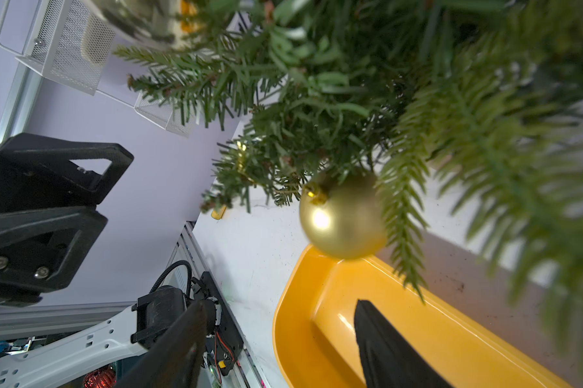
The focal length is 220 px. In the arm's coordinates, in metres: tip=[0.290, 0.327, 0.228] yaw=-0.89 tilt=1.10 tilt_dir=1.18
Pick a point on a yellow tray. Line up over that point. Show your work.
Yellow tray: at (468, 354)
Spot straight below the gripper: (413, 307)
Gap right in the image ~ 0.036 m
Gap up in the image ~ -0.035 m
Image right, in the arm's axes = (cos(yaw), sin(yaw)) = (cos(-0.89), sin(-0.89)) = (0.629, -0.777)
Image up, in the arm's axes = (-sin(yaw), cos(yaw)) = (0.777, 0.629)
Move = gap right * image right + gap up * image up = 0.036 * (0.629, -0.777) + (-0.035) * (0.777, 0.629) = (-0.005, -0.050) m
Goal = tip + move = (0.290, 0.327) + (-0.005, -0.050) = (0.285, 0.277) m
Distance to move = sqrt((-0.005)**2 + (-0.050)**2) = 0.050 m
Lined up to begin with (within 0.02 m)? 0.050 >= 0.02, so no
